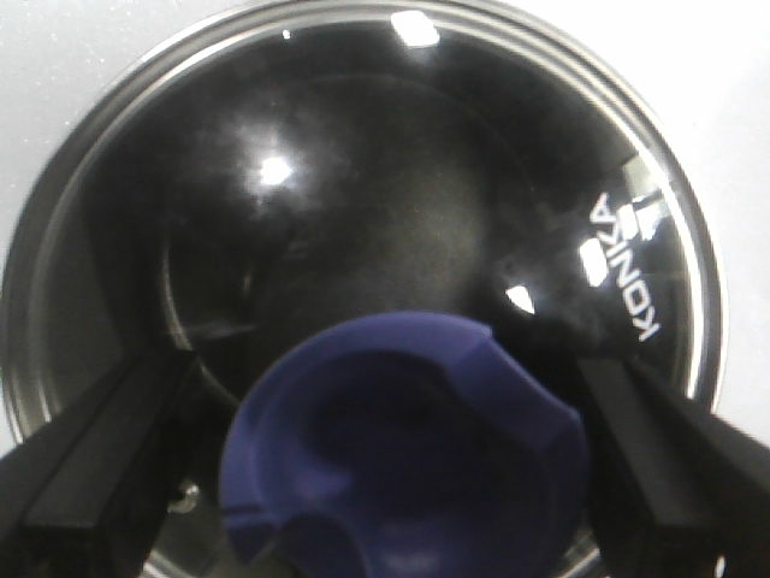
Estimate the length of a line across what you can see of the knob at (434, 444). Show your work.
Actual span ~ 5.8 cm
Edge pixels: (225, 444), (586, 444)
Apparent span = 586 - 225 = 361 px
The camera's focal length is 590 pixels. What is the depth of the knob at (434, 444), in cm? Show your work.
Depth = focal length * actual span / apparent span = 590 * 5.8 / 361 = 9.5 cm
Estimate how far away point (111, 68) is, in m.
0.21
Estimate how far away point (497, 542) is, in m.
0.10
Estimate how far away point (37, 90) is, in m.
0.21
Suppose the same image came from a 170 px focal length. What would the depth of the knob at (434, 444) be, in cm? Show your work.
Depth = focal length * actual span / apparent span = 170 * 5.8 / 361 = 2.7 cm
